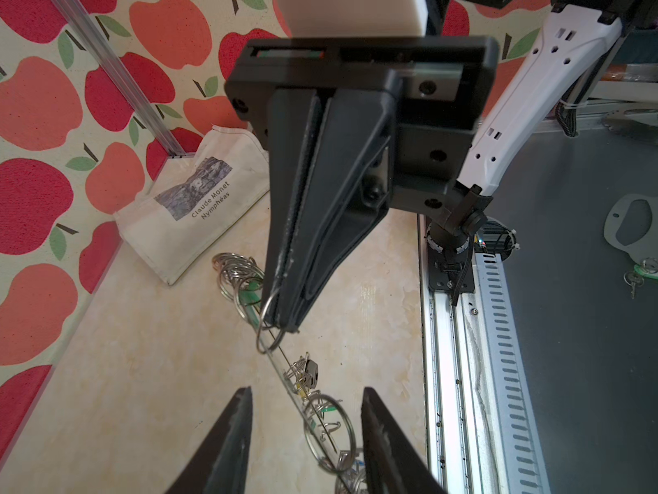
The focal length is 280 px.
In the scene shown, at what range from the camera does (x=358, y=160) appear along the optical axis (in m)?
0.09

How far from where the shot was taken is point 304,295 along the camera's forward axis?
0.10 metres

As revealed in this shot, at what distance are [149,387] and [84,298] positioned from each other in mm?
311

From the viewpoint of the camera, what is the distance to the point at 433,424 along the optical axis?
40.4cm

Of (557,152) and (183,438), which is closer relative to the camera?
(183,438)

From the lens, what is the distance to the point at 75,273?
1.932ft

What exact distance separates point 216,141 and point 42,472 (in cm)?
70.2

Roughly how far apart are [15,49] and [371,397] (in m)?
0.83

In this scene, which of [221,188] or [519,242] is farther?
[221,188]

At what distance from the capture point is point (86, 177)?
1.988 feet

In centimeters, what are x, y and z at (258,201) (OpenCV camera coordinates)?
(-17.5, -10.4, 65.5)

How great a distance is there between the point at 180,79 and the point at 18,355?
663 millimetres

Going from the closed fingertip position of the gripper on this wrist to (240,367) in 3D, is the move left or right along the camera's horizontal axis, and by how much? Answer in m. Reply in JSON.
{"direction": "left", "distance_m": 0.147}

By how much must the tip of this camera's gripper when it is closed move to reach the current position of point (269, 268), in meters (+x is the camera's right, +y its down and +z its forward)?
(-0.012, -0.042, 0.002)

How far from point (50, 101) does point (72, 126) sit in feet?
0.17

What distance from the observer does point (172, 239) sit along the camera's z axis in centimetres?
55.5

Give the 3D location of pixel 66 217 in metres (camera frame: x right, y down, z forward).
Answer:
(-0.589, -0.062, 0.565)

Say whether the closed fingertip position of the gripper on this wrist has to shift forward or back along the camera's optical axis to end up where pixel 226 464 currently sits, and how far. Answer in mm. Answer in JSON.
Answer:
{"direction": "back", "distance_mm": 29}

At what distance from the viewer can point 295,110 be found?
98mm

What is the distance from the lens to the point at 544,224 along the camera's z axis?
52.3 centimetres

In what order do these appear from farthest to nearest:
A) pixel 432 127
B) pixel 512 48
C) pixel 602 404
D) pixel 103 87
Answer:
pixel 103 87 > pixel 512 48 > pixel 602 404 > pixel 432 127

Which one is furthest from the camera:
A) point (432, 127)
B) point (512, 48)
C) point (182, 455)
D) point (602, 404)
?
point (512, 48)

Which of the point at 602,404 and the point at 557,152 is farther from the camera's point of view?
the point at 557,152

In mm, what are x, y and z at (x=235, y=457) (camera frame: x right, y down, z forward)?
(-25, 53, 73)

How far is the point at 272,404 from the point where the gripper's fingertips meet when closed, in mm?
400

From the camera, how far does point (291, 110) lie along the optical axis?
0.324 feet

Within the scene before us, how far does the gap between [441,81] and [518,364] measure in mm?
452
